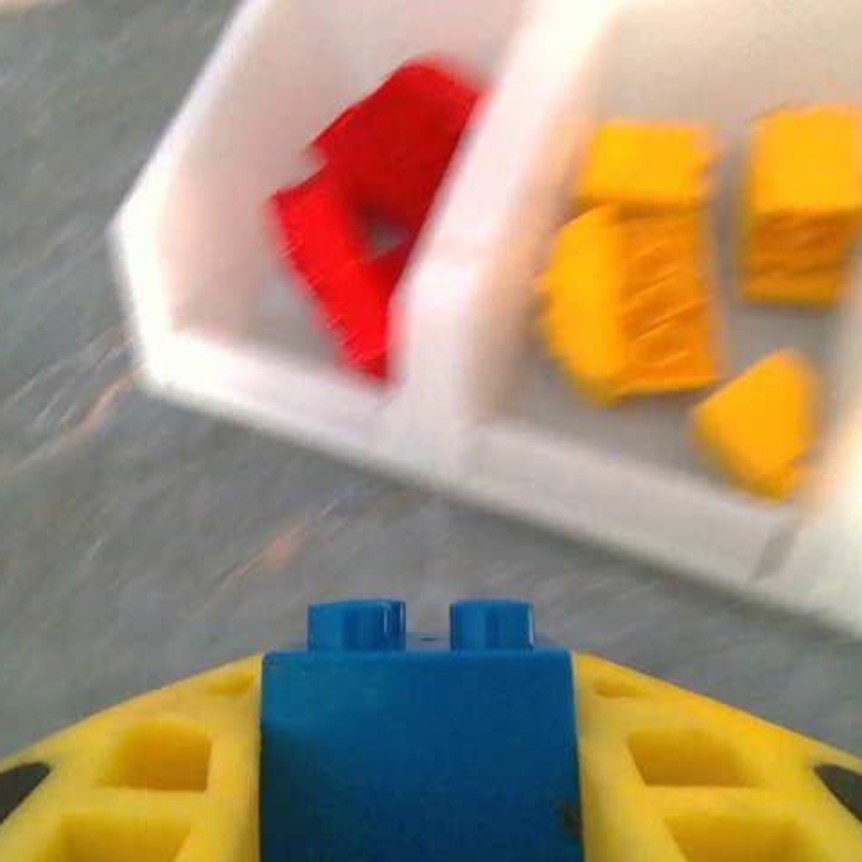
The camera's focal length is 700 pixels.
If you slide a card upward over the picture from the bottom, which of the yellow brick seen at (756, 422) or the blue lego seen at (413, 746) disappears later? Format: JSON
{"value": "the yellow brick"}
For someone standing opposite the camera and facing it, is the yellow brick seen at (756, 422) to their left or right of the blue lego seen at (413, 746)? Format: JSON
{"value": "left"}
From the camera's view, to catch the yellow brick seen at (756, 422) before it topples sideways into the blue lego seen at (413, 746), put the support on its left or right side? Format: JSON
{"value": "left"}
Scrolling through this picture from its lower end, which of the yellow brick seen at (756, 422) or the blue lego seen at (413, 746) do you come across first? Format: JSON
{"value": "the blue lego"}
